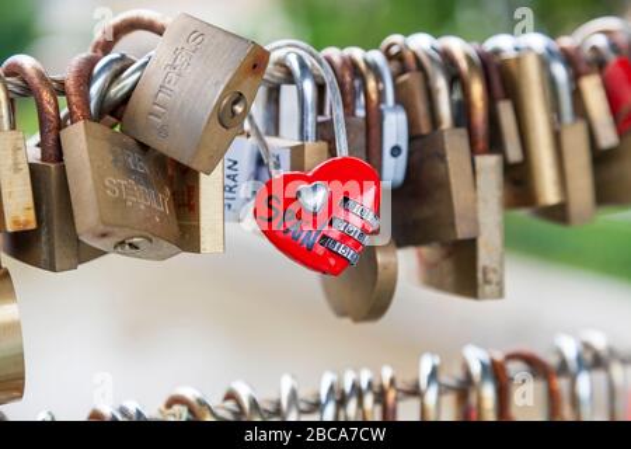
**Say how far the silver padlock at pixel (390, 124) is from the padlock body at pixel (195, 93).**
I get 9 cm.

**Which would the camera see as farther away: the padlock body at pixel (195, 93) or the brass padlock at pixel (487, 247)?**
My answer is the brass padlock.

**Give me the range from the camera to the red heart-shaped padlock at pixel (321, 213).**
Depth: 41 cm.

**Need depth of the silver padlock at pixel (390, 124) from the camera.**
It's about 46 cm away.

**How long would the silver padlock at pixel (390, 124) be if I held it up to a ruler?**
It's about 4 cm long.

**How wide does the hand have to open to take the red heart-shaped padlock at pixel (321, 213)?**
I'd estimate 3 cm.

